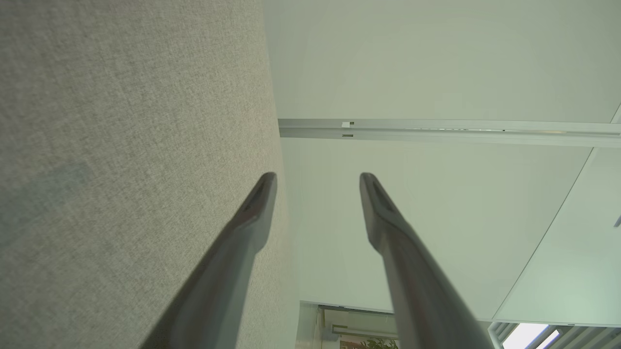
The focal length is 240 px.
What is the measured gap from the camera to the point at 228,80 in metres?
0.227

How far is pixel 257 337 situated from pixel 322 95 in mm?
596

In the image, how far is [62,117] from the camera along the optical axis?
0.097 meters

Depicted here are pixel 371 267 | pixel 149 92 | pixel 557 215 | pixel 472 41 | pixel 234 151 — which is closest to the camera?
pixel 149 92

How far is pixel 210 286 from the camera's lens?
6.3 cm

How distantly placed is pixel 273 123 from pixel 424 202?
639 mm

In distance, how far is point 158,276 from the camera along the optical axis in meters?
0.153

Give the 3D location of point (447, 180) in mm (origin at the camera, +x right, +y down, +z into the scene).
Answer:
(428, 41, 738)

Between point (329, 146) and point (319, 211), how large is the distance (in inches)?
11.23

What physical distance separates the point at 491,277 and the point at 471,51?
0.823 m

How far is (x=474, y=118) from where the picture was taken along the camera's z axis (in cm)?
66.3

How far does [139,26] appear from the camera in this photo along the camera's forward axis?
0.426 feet

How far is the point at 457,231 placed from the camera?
0.813 metres

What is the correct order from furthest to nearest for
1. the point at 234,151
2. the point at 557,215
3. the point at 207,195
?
the point at 557,215, the point at 234,151, the point at 207,195

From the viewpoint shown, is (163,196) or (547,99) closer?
(163,196)

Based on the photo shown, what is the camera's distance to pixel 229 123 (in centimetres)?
23.2

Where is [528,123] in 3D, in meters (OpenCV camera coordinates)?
(0.571, -0.117, 0.603)

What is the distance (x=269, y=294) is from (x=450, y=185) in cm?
64.7

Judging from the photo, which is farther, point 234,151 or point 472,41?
point 472,41

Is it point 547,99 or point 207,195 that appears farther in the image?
point 547,99

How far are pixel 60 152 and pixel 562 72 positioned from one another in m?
0.910

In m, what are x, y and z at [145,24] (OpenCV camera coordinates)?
(-0.097, -0.084, 0.134)

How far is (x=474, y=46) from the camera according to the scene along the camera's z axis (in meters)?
0.580
